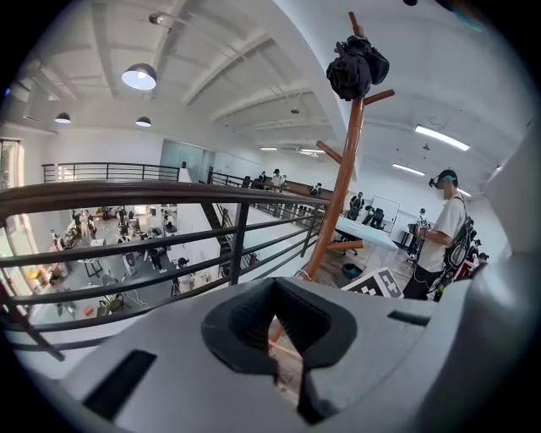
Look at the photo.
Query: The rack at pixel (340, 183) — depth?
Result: It's roughly 0.9 ft from the lens.
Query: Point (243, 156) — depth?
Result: It's roughly 21.0 ft from the lens.
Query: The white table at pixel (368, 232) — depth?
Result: It's roughly 5.0 ft from the lens.
